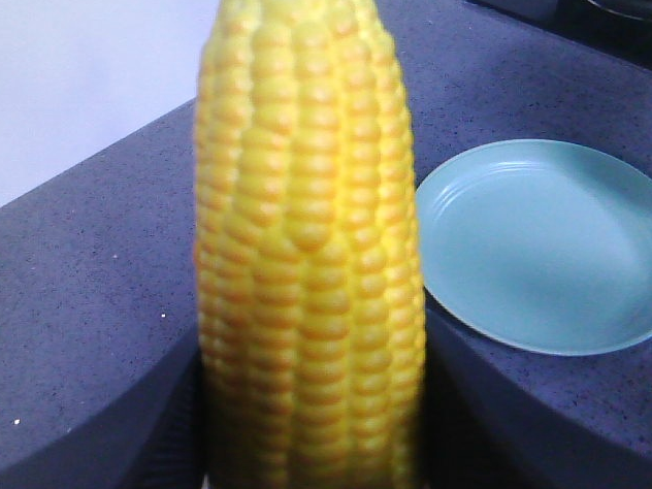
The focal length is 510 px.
Question: Range to the point at (529, 310)?
Answer: 369 millimeters

Question: How far into the scene is the point at (266, 15), counting from the camera?
Answer: 85 millimeters

Question: How far does the point at (254, 53) sit from the point at (183, 161)?
Answer: 472 millimeters

Question: Depth-wise, which is further back, the point at (254, 53) or the point at (34, 184)?
Answer: the point at (34, 184)

Question: How far off is the point at (183, 161) from whoever took this picture?
Answer: 532 millimeters

